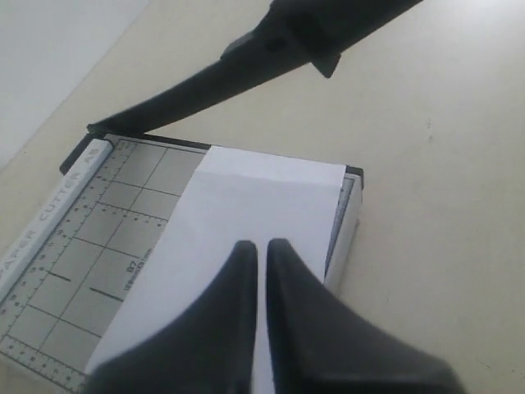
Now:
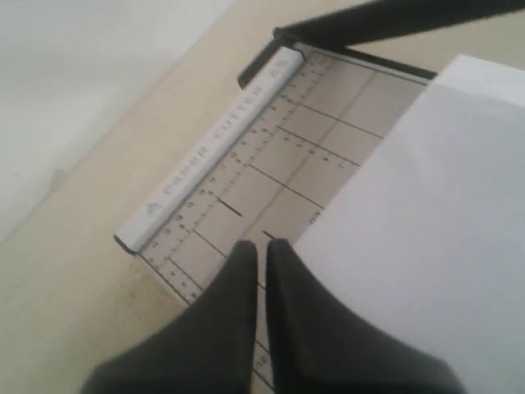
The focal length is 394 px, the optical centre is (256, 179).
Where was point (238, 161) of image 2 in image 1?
[64, 236]
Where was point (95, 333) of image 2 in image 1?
out of view
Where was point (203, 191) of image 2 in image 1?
[34, 269]
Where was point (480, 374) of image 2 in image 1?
hidden
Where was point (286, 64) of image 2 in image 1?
[98, 151]
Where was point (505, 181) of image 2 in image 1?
[250, 209]
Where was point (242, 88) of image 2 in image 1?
[64, 175]
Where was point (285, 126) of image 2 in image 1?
[102, 200]
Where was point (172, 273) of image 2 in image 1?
[10, 346]
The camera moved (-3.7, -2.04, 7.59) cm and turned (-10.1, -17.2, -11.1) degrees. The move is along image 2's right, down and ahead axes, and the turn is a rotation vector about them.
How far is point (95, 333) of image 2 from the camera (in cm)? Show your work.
In image 1: out of view, so can't triangulate
Estimated depth ≈ 26.6 cm
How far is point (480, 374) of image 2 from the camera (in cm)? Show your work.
In image 1: hidden, so can't triangulate
Estimated depth ≈ 15.1 cm
